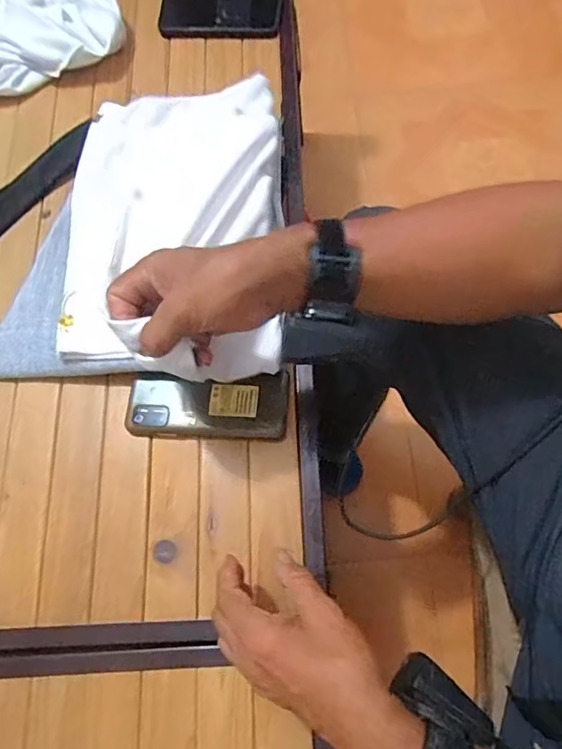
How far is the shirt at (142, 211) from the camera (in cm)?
52.8
